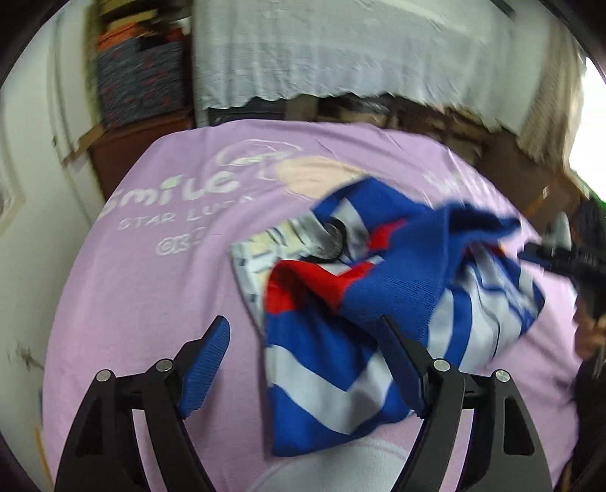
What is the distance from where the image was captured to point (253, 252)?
22.3 centimetres

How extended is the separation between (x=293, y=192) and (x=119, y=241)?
0.821 ft

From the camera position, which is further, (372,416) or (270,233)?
(270,233)

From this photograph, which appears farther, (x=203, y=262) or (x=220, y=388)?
(x=203, y=262)

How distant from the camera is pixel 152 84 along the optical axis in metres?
0.756

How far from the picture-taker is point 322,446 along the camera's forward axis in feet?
0.341

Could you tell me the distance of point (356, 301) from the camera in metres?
0.130

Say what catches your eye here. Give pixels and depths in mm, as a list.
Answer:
- lilac sheet (152, 295): 189 mm

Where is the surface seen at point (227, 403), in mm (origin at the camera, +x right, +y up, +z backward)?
(-56, -108, -140)

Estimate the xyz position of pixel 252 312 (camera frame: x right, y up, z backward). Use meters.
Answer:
(-0.042, -0.046, -0.185)

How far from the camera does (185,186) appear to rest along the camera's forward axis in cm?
31.7

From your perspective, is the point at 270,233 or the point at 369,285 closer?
the point at 369,285

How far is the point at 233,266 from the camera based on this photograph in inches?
8.78

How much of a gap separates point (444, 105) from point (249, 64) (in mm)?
1121

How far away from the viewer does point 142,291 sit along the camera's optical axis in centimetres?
19.0

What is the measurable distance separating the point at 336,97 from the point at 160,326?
128.8cm

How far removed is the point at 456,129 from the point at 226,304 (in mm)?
1626

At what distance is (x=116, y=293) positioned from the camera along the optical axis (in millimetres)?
183
